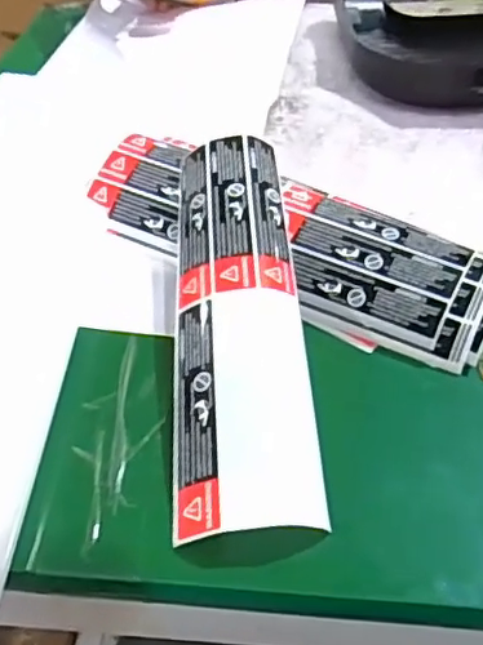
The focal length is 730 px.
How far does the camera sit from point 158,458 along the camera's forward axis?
13.95 inches

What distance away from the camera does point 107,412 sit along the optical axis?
1.235ft

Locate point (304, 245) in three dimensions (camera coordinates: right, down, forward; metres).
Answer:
(0.036, -0.044, 0.417)

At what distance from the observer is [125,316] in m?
0.418

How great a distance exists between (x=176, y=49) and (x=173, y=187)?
268mm

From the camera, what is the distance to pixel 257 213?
1.342 ft

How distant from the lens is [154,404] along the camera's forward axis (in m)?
0.379

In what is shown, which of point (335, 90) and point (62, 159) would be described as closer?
point (62, 159)

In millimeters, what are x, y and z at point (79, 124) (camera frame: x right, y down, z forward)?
(-117, -143, 521)

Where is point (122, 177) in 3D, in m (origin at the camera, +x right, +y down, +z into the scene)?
(-0.078, -0.094, 0.469)

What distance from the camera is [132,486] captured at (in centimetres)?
34.5

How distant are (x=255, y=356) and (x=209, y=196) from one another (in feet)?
0.363

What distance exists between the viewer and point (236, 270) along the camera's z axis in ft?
1.267

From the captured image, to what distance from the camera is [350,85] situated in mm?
575

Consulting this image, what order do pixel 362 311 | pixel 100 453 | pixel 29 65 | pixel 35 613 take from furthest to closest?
pixel 35 613
pixel 29 65
pixel 362 311
pixel 100 453

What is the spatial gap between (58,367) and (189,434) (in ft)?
0.291

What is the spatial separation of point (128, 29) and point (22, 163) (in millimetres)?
266

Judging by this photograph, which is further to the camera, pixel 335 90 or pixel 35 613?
pixel 35 613

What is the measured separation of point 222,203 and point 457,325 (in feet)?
0.485

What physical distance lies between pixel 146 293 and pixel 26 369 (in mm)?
84

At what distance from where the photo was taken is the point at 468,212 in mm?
458

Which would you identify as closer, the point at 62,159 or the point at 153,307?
the point at 153,307

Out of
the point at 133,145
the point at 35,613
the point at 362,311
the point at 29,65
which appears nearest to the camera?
the point at 362,311
